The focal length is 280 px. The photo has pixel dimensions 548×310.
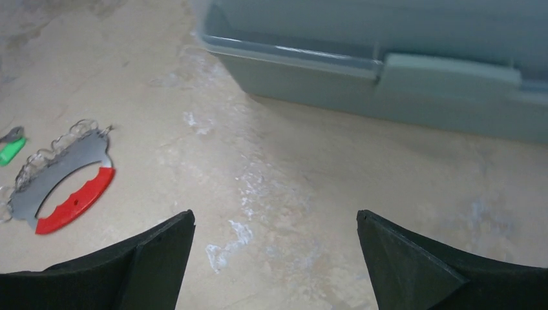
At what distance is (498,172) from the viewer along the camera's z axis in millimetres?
309

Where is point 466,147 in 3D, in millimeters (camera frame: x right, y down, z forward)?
(216, -12, 320)

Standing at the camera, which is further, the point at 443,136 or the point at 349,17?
the point at 443,136

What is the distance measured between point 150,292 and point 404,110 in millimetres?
281

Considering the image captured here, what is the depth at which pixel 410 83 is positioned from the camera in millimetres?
221

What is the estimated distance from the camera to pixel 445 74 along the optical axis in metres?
0.205

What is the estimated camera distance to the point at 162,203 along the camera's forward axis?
338mm

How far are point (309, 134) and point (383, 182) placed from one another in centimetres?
10.2

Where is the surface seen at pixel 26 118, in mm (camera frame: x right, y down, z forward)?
(-359, -57, 395)

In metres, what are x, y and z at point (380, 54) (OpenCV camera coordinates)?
(0.087, -0.089, 0.239)

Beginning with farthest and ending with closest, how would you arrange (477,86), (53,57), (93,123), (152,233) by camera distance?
(53,57) → (93,123) → (477,86) → (152,233)

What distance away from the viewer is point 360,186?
320mm

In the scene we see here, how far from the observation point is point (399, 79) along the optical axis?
0.219 metres

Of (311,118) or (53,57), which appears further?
(53,57)

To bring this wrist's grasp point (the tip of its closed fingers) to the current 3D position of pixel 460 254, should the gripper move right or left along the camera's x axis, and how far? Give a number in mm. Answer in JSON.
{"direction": "right", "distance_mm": 57}

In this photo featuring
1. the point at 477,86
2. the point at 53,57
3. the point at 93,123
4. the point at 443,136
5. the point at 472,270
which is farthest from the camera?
the point at 53,57

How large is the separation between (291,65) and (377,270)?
18.5 cm

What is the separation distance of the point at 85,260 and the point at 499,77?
26.6 cm

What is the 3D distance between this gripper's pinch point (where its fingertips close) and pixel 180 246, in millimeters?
47

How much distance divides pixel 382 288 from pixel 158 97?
0.366 m

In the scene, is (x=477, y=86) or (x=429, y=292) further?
(x=477, y=86)

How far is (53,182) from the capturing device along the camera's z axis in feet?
1.180

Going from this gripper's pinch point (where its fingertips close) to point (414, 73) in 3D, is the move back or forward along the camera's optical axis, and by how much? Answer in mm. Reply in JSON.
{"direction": "forward", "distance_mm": 62}

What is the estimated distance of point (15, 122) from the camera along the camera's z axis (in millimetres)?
395

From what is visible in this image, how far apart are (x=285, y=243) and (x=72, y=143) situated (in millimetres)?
315

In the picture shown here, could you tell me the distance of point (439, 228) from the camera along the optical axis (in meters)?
0.298

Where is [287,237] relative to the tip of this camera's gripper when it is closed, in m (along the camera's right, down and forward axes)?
(0.011, 0.052, 0.165)
